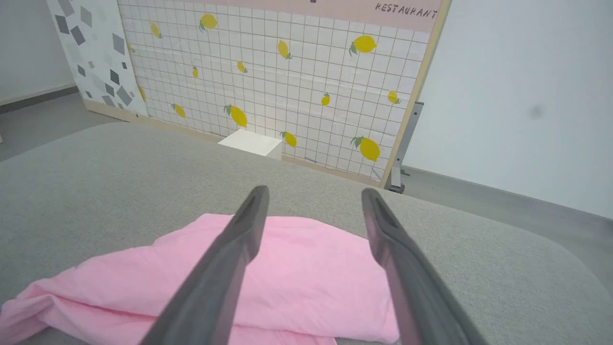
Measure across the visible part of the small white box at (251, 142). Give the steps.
True size ≈ 24.7 cm
Edges: (228, 136), (281, 150)
Size in pixels = sqrt((281 - 228)^2 + (150 - 136)^2) = 55 px
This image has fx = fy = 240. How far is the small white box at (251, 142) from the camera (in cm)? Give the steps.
Distance = focal length * true size / size in pixels = 240 * 24.7 / 55 = 107.8 cm
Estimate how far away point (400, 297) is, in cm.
6.7
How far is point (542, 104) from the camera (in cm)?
81.1
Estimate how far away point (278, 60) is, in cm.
87.2
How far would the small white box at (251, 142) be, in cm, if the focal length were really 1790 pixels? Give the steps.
Distance = focal length * true size / size in pixels = 1790 * 24.7 / 55 = 803.9 cm
